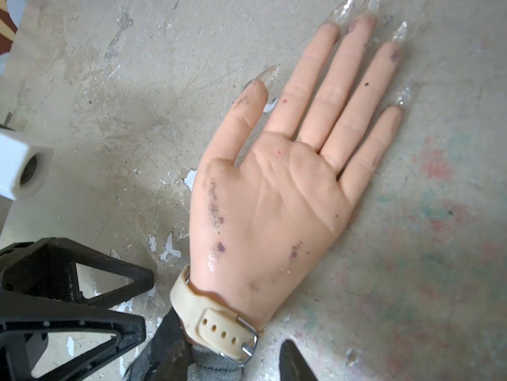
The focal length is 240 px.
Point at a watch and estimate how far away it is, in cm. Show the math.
Position in the image: (214, 325)
Edge pixels: (172, 286), (249, 359)
Size in pixels = √((249 - 172)² + (359 - 286)²) = 106 px
True size ≈ 5.5 cm
Depth = focal length × true size / size in pixels = 240 × 5.5 / 106 = 12.5 cm
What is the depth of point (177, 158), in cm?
21.7
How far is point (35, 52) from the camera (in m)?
0.408
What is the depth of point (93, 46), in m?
0.320
